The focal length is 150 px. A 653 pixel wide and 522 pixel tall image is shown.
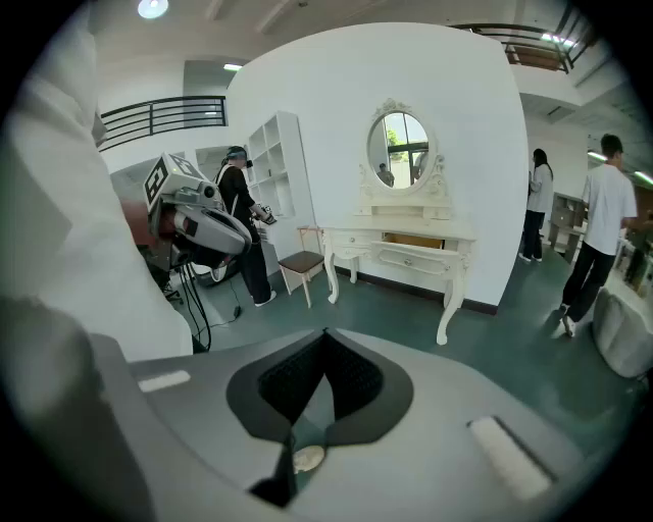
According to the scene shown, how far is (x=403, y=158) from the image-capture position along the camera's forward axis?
95.2 centimetres

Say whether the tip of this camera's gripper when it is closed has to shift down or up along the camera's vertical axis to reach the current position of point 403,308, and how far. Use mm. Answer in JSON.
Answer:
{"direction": "down", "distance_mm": 392}

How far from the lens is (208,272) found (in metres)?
2.156

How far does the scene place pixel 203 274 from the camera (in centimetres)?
211.7

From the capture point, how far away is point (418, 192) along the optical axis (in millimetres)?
950

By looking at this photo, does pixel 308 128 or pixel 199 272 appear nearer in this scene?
pixel 308 128

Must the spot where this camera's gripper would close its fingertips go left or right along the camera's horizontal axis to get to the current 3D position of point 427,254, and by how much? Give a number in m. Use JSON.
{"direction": "right", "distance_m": 0.420}

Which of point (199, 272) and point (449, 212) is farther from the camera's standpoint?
point (199, 272)

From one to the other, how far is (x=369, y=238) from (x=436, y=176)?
0.632 meters

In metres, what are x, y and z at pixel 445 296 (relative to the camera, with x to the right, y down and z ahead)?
(0.968, 0.314, 1.052)

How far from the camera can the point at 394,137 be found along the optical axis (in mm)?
917

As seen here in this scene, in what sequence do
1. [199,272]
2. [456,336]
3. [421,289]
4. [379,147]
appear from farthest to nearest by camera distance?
[199,272] > [421,289] > [379,147] > [456,336]

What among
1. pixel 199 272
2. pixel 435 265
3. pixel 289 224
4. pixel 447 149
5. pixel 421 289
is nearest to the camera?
pixel 435 265

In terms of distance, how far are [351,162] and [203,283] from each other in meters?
2.708

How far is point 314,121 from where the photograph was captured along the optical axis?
1245mm

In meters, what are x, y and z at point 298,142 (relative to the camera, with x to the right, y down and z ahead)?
(-0.307, -1.263, 1.433)

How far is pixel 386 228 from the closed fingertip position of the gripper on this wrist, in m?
0.836

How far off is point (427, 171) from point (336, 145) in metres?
0.835

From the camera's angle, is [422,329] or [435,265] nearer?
[435,265]

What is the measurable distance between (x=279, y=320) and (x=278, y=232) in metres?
0.859

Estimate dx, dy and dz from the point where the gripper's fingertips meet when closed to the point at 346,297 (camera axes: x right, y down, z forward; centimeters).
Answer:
(20.7, 34.7, 140.9)

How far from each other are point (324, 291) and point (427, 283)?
1.020 metres

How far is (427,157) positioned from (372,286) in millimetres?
1265

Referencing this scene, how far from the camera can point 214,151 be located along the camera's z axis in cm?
253.9

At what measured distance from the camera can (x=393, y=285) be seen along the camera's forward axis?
1.457 metres

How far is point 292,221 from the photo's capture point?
1.610 meters

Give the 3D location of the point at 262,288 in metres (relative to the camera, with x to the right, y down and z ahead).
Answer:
(-0.668, 0.318, 1.524)
